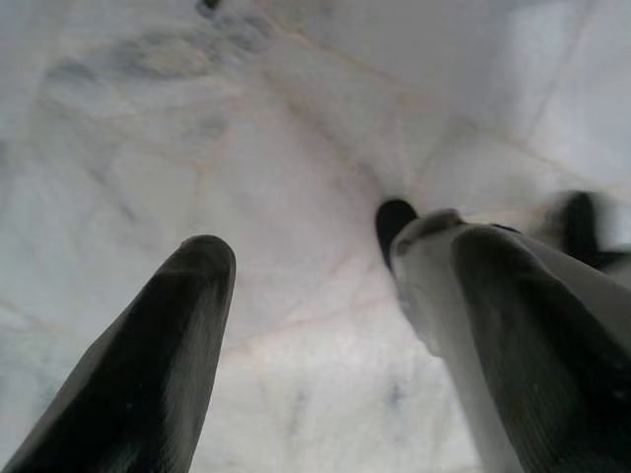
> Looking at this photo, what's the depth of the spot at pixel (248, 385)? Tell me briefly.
Depth: 680 mm.
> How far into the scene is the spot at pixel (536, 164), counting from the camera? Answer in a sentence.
I'd say 585 mm.
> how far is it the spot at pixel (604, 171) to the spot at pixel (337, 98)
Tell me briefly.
Roughly 403 mm in a straight line.
